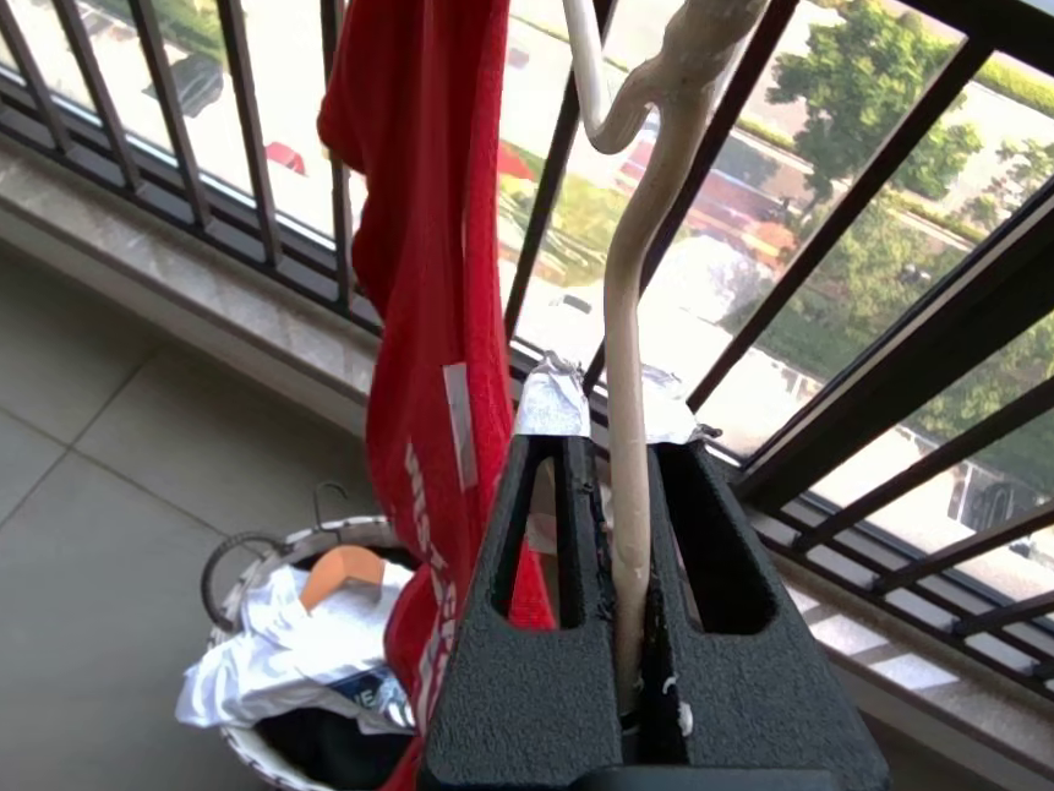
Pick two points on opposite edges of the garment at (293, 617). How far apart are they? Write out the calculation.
Actual size ≈ 15.4 cm
Edges: (293, 568), (293, 709)
Size in pixels = 709 - 568 = 141 px
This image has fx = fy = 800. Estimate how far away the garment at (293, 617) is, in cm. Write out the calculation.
Distance from the camera = focal length · actual size / size in pixels = 800 · 15.4 / 141 = 87.4 cm
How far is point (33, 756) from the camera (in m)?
1.070
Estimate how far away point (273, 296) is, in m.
1.111
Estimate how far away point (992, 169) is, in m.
0.547
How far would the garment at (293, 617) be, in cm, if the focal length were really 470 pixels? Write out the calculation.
Distance from the camera = focal length · actual size / size in pixels = 470 · 15.4 / 141 = 51.3 cm
